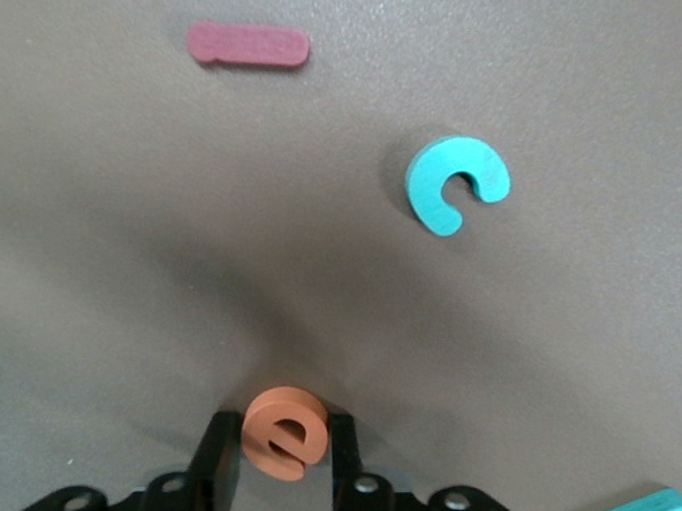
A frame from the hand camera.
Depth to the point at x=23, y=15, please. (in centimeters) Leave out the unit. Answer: 12.0
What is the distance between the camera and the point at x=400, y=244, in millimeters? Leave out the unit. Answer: 140
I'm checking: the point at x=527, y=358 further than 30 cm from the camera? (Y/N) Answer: N.
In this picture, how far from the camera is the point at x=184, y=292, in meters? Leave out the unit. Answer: 0.142
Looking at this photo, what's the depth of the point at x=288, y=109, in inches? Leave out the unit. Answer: 5.1
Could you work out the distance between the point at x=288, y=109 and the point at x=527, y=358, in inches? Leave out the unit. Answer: 3.8
